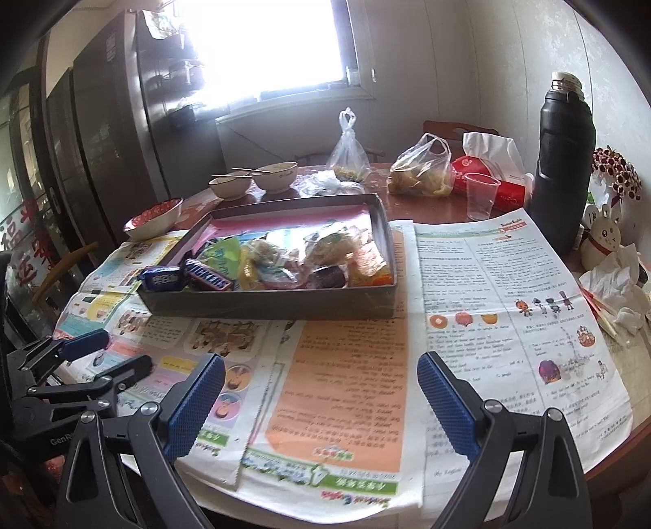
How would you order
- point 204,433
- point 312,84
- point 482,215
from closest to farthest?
point 204,433 < point 482,215 < point 312,84

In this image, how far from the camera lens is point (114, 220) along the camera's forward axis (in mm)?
919

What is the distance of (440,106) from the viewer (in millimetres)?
1004

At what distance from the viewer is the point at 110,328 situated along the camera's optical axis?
25.9cm

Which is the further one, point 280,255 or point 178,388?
point 280,255

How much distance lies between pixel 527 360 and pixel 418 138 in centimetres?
136.4

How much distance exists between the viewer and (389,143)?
1190 millimetres

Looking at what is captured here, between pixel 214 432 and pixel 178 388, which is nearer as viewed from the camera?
pixel 178 388

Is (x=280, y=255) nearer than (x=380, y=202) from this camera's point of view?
Yes

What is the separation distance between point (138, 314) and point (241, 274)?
0.584 feet

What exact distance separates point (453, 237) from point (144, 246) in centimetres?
60.9

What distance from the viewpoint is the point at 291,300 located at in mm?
223

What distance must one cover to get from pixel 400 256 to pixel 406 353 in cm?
14.1

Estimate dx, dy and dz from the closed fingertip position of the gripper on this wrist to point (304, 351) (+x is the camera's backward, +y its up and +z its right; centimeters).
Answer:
(-8.4, -2.2, -1.8)

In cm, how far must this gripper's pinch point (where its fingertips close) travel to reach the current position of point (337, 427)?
7.1

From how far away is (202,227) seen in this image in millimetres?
399

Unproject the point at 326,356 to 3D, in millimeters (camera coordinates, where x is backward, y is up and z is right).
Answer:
(-207, -61, 3)

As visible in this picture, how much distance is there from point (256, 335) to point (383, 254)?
16.3 centimetres

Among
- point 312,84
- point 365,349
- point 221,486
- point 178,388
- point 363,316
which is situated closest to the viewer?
point 178,388

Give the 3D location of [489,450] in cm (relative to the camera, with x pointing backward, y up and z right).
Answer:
(-4.6, -4.6, 4.6)

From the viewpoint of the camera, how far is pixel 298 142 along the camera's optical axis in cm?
125.3

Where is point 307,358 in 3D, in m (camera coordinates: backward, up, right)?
(-0.208, -0.063, -0.013)

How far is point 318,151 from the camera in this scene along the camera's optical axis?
4.123 ft

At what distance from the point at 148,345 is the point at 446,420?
0.294 metres

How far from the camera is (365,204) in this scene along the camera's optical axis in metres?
0.375

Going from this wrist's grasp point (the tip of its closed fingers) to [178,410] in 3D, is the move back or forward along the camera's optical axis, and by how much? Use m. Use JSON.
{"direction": "back", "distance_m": 0.061}

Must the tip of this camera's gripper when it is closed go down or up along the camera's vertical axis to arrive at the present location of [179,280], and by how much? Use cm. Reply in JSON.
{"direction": "up", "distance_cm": 4.2}
